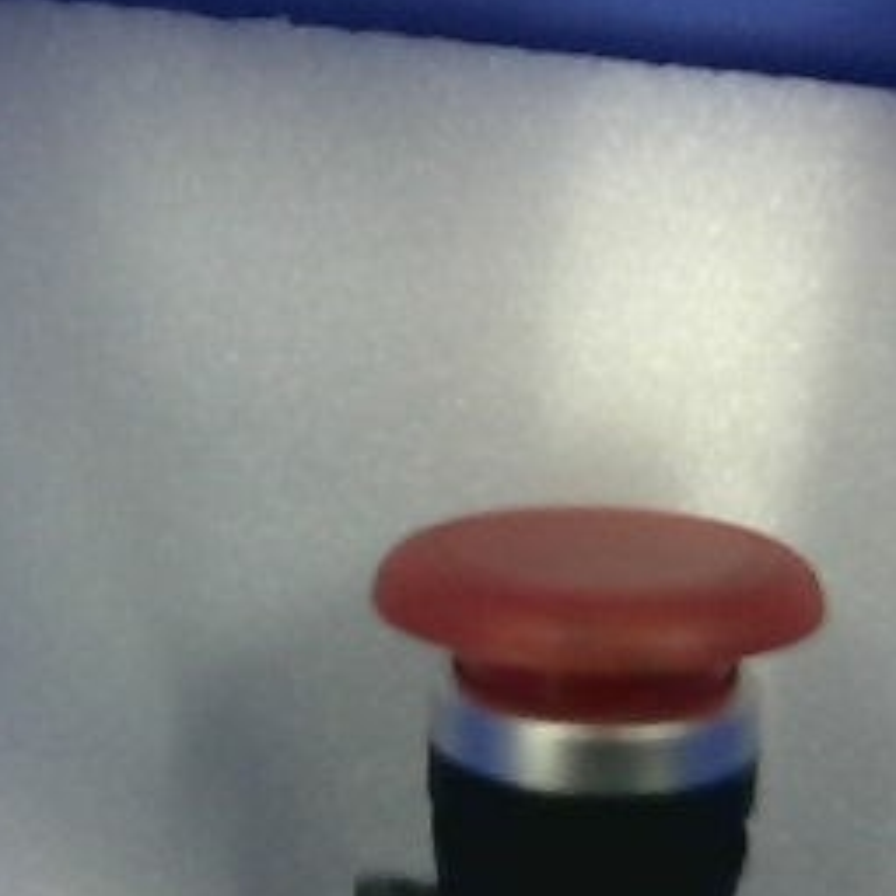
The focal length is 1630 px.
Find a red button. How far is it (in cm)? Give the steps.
Pixel: (596, 617)
Opposite edges: (386, 616), (820, 616)
Span in pixels = 820 - 386 = 434 px
True span: about 3.8 cm
Depth = focal length * true span / span in pixels = 1630 * 3.8 / 434 = 14.3 cm
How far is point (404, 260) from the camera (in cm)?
15.8
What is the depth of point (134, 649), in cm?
16.8
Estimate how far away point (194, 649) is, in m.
0.17
